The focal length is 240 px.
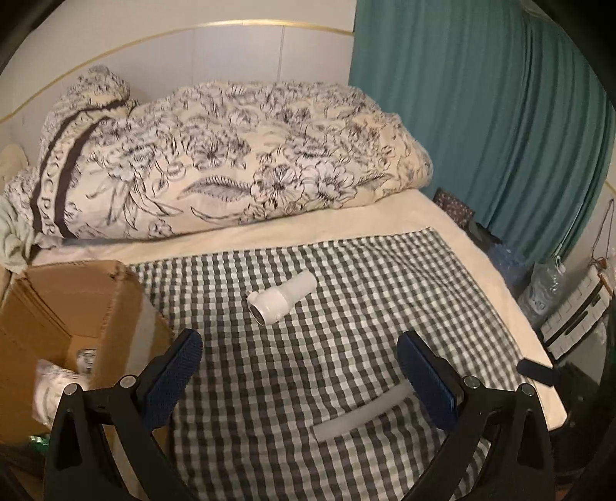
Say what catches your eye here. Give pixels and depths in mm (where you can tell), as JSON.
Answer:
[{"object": "flat white strip", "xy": [362, 411], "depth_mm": 226}, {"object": "rolled floral duvet", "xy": [216, 162], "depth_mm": 390}, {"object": "white bottle", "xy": [282, 298], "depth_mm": 304}, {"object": "cardboard box", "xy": [73, 308]}, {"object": "checked cloth", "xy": [347, 308], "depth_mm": 335}]

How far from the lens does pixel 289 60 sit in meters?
0.771

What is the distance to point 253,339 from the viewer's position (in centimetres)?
29.0

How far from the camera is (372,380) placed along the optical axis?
0.848 ft

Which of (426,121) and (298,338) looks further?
(426,121)

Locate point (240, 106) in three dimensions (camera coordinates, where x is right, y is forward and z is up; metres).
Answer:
(-0.153, 0.509, 0.415)

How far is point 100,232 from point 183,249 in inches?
7.45

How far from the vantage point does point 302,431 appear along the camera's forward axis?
209 mm

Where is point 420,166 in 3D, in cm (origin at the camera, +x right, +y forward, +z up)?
(35.1, 57.6, 28.1)

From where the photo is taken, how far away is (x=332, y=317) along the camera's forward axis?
0.323 m

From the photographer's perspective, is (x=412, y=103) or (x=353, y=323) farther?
(x=412, y=103)

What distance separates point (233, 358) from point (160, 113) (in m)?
0.534

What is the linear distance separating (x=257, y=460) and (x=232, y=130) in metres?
0.549

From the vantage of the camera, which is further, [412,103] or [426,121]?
[426,121]

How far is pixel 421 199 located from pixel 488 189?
1.649 meters

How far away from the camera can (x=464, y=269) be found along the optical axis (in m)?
0.379

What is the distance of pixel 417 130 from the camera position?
1145 millimetres

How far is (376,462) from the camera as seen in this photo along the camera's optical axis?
18.0 cm
